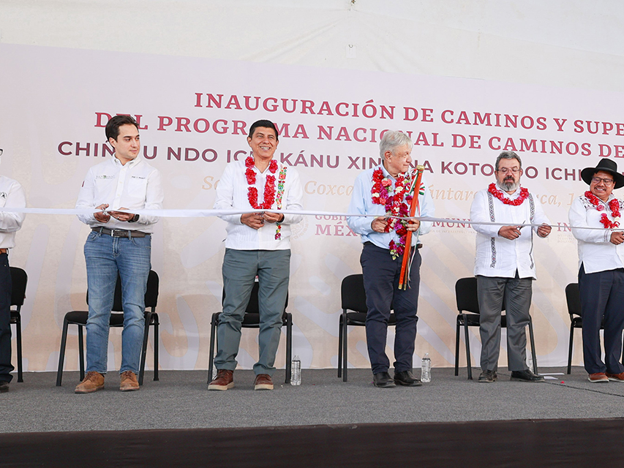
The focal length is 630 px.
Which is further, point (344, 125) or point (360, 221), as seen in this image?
point (344, 125)

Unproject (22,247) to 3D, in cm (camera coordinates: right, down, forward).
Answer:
(-226, 11, 519)

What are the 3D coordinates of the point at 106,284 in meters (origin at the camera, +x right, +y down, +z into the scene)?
(-1.14, 0.28, 3.65)

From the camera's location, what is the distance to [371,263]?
12.5 feet

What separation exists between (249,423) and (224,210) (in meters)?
1.45

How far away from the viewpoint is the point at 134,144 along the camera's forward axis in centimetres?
370

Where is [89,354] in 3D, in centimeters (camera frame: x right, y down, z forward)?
(-122, 67, 363)

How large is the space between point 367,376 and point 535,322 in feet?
6.17

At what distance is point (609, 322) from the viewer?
13.4 ft

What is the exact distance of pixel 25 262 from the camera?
5.18 meters

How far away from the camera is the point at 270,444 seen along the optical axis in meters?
2.34

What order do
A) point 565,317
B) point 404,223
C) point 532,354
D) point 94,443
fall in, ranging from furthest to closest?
point 565,317 → point 532,354 → point 404,223 → point 94,443

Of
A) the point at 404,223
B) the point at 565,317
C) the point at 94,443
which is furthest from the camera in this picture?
the point at 565,317

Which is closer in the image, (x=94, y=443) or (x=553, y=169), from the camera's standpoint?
(x=94, y=443)

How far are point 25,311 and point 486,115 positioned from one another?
13.9 ft

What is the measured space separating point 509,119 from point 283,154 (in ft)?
7.00

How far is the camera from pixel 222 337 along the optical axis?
367cm

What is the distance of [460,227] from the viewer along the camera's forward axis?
18.2 feet

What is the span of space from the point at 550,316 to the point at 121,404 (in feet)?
13.1

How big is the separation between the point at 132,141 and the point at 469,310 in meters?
2.88

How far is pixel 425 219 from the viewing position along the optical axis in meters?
3.74

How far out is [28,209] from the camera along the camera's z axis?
344 cm
